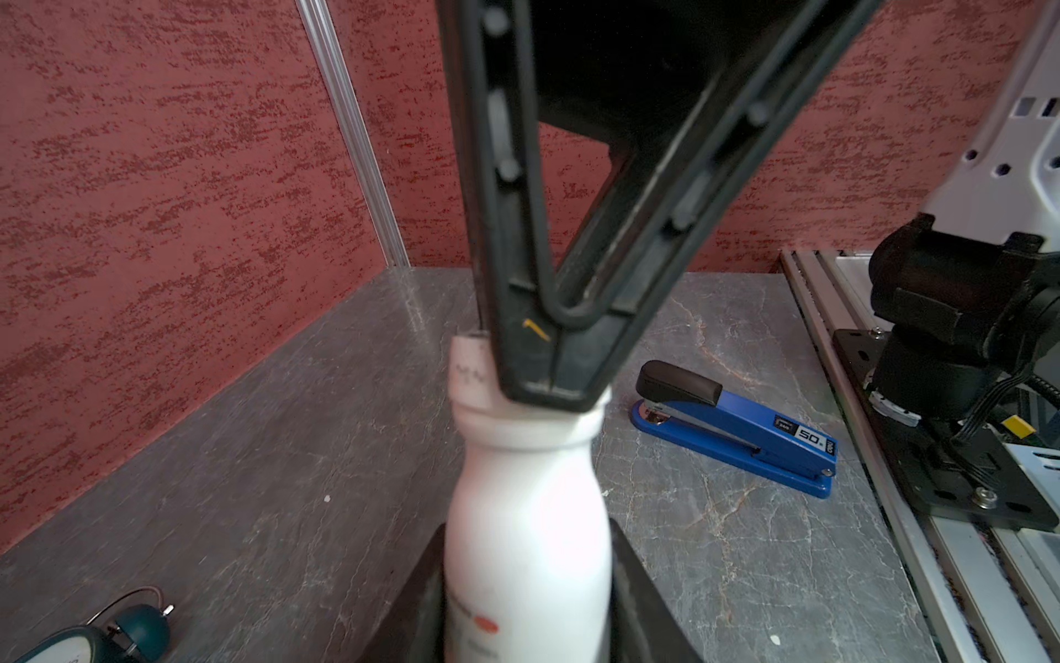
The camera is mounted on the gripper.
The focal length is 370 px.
If someone blew on the blue stapler seen at 690,412 from the side facing the middle of the photo, which way would it drift in the image, right or left? -> right
If the camera image were flipped horizontally, on which side of the white bottle seen at 528,532 would the blue stapler seen at 690,412 appear, right or left? -> left
Using a camera frame where z increases straight out from the lens, is the z value of the blue stapler seen at 690,412 smaller than that of the white bottle seen at 528,532? -> no
